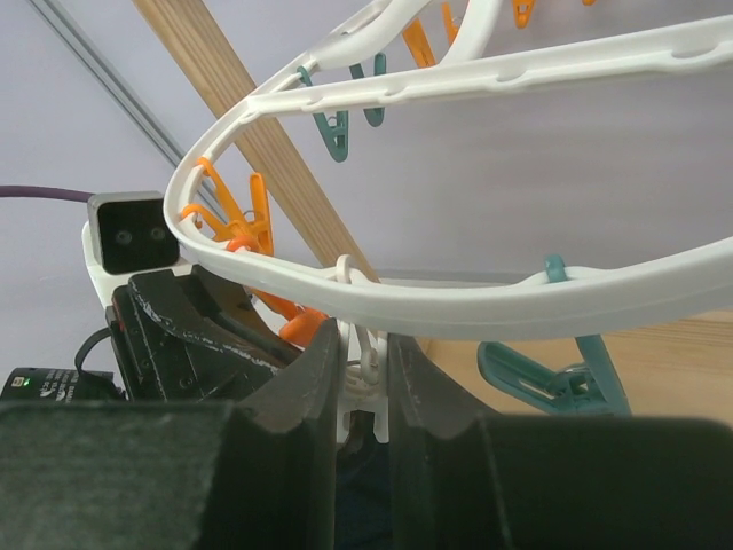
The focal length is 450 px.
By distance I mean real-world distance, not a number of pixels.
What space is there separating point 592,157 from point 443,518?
548 mm

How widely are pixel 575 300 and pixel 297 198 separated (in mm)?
366

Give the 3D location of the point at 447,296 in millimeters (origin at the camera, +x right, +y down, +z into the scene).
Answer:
(21, 4, 117)

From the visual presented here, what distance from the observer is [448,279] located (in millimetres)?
808

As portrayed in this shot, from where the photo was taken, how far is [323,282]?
5.36 inches

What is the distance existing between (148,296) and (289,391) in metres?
0.156

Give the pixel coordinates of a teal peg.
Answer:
[550, 384]

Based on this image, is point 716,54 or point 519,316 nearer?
point 519,316

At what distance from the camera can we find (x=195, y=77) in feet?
1.163

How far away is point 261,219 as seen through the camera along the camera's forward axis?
0.857 ft

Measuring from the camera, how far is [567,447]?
0.032m

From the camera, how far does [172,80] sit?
2.397ft

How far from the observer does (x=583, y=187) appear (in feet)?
1.792

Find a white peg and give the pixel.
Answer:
(369, 332)

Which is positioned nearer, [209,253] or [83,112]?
[209,253]

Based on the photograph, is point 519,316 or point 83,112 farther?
point 83,112

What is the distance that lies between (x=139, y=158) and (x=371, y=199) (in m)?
0.465

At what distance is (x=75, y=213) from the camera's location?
0.765 metres

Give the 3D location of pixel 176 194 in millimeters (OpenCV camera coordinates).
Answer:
(-101, -46, 236)
